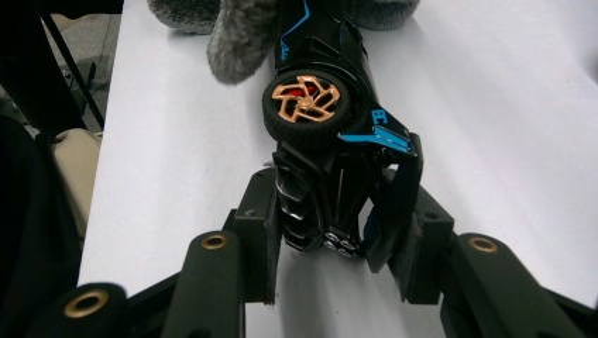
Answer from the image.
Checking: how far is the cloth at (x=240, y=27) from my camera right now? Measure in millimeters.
about 123 millimetres
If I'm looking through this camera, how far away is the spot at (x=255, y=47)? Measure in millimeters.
about 128 millimetres
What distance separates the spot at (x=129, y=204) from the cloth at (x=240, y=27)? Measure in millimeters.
about 90 millimetres
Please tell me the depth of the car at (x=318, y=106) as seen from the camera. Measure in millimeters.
about 73 millimetres
